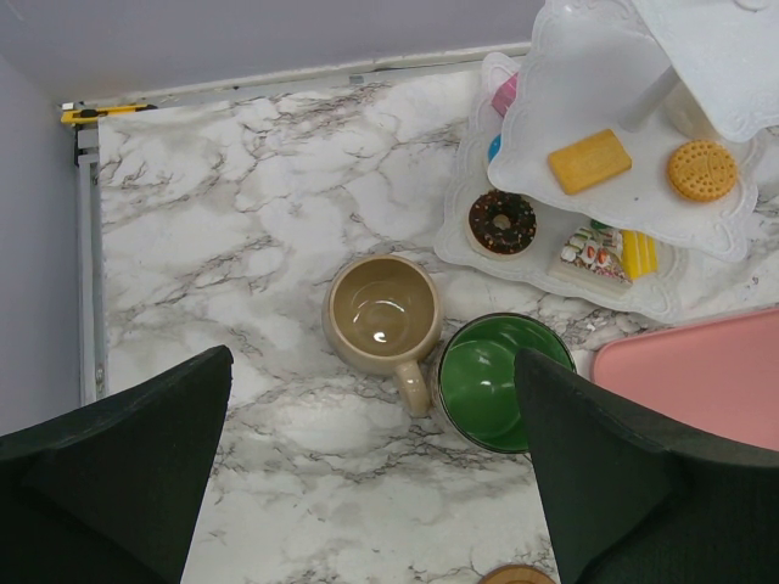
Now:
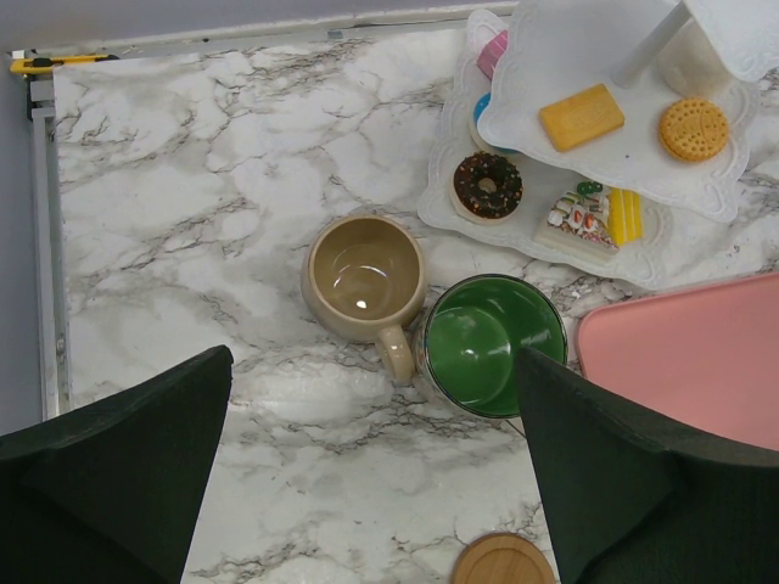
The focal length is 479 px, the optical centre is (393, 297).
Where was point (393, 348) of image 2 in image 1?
[409, 382]
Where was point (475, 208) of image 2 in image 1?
[489, 245]
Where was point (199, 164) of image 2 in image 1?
[228, 205]
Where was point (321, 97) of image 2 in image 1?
[343, 139]
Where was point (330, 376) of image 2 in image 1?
[350, 407]
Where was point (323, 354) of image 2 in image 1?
[343, 386]
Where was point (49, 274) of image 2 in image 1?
[90, 308]
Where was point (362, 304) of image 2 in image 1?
[380, 337]
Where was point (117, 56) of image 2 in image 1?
[155, 105]
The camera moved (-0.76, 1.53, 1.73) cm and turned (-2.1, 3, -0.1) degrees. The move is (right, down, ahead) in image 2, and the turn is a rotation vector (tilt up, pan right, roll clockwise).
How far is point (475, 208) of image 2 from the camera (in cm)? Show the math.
Same point in image 1: (489, 245)
Lens distortion: small
Corrected for the turn = (489, 245) rotated by (2.1, -3, 0.1) degrees = (464, 228)
Shift in y = 228 - 208 = 20 px
Pixels from centre = 228 - 297 = -69 px
Depth = (focal length · move down - pixels from centre · move ahead) / shift = (479 · 1.53 - (-69) · 1.73) / 20 = (732.87 - (-119.37)) / 20 = 852.24 / 20 = 42.6 cm
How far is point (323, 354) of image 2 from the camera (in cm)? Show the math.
Same point in image 1: (343, 386)
Lens distortion: small
Corrected for the turn = (343, 386) rotated by (2.1, -3, 0.1) degrees = (318, 368)
Shift in y = 368 - 354 = 14 px
Pixels from centre = 368 - 297 = 71 px
Depth = (focal length · move down - pixels from centre · move ahead) / shift = (479 · 1.53 - 71 · 1.73) / 14 = (732.87 - 122.83) / 14 = 610.04 / 14 = 43.6 cm
